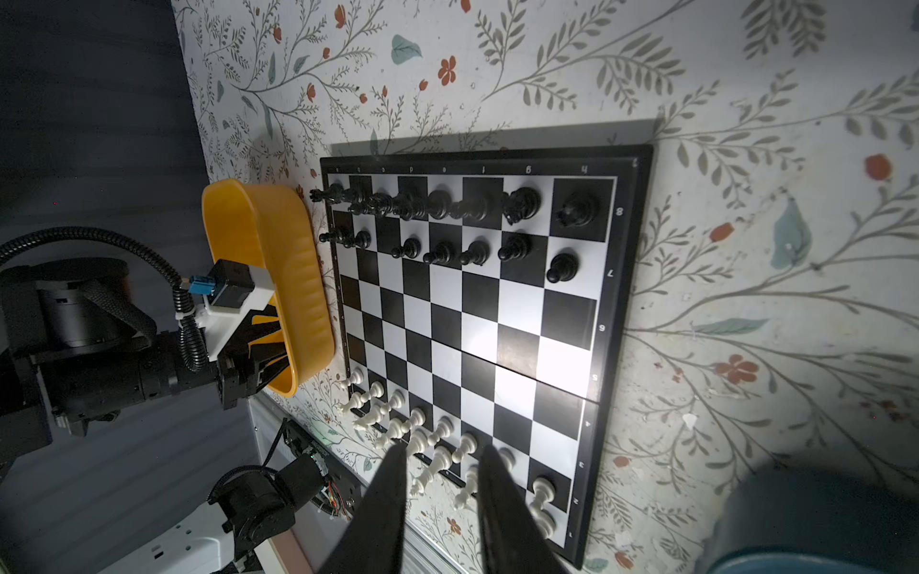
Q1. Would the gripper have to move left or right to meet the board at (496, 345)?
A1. right

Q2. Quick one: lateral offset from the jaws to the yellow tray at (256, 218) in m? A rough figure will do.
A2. 0.18 to the left

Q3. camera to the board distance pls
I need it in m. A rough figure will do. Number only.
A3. 0.24

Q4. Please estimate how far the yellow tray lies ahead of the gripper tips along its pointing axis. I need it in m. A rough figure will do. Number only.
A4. 0.26

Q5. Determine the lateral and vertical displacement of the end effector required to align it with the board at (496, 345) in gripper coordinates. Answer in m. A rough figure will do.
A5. 0.04 to the right and 0.06 down

